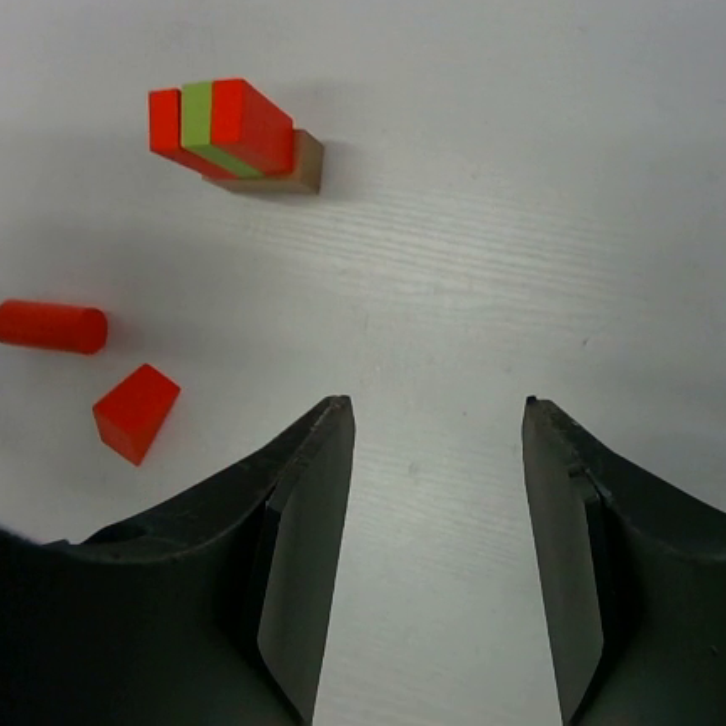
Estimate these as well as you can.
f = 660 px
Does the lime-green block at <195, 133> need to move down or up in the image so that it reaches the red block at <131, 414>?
down
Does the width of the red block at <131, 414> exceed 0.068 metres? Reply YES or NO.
NO
